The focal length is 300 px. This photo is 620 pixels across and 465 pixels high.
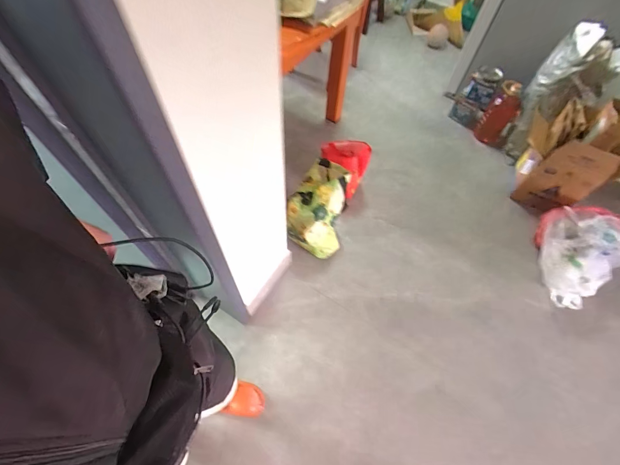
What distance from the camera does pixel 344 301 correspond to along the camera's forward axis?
1.315 m

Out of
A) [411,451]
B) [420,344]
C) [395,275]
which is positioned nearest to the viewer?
[411,451]

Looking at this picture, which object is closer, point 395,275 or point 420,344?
point 420,344

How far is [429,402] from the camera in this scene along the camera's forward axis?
3.613 ft

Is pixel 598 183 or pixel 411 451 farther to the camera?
pixel 598 183

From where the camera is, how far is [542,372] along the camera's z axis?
117.8cm

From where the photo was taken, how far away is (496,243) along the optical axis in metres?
1.535

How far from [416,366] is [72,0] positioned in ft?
4.364

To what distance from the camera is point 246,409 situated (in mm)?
1065

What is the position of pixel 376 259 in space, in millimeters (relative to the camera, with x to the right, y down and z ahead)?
(316, 129, 1426)

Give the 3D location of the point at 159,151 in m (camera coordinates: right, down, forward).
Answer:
(-0.233, -0.124, 0.473)

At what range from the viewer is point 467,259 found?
1.460m

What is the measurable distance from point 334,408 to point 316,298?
42.9 cm

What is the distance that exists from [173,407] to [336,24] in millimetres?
1265

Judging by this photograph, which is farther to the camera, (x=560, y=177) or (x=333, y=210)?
(x=560, y=177)

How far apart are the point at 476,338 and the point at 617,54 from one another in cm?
148.1

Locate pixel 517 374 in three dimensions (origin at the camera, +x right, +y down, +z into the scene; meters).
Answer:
(0.814, 0.562, 1.166)

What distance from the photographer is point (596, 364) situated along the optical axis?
1.202 meters

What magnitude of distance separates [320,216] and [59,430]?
3.598 ft

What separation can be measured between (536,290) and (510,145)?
3.000 feet

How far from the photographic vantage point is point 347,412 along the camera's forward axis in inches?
43.10

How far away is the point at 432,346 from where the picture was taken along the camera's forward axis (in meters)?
1.216

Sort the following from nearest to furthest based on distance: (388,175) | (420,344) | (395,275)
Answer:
(420,344) < (395,275) < (388,175)
